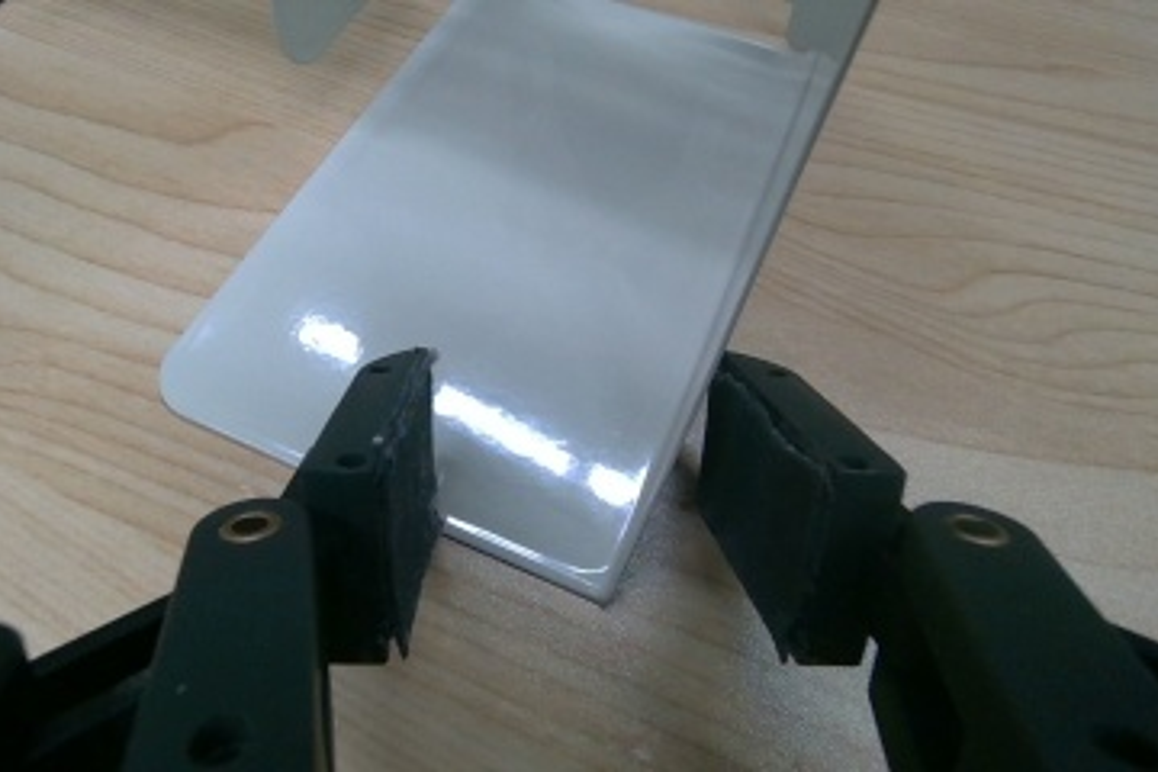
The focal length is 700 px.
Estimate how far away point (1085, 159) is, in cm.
14.5
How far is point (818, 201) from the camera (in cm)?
14.0
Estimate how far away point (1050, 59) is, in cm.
16.1
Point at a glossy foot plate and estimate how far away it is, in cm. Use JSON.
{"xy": [525, 226], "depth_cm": 13.6}
